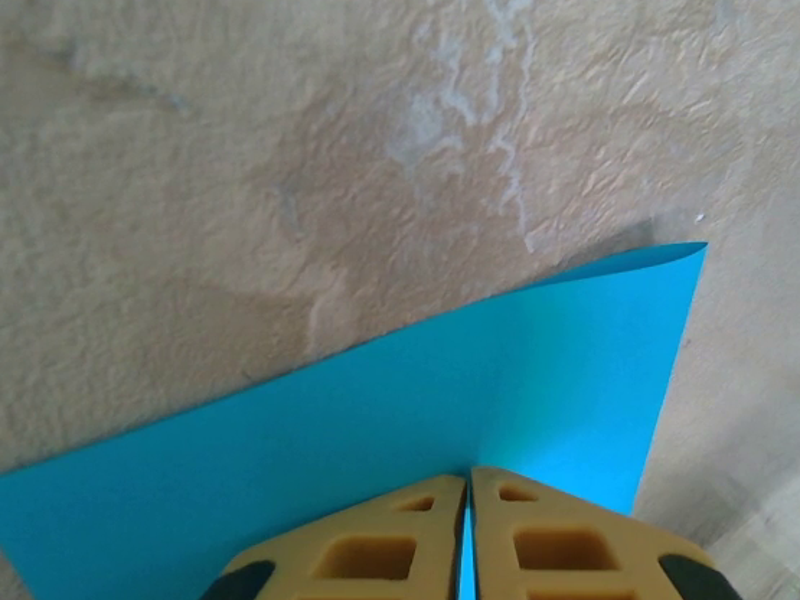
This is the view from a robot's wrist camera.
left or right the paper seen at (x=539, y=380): Right
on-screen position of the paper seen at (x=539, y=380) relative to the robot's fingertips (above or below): Above
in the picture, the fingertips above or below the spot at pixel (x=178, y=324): Below
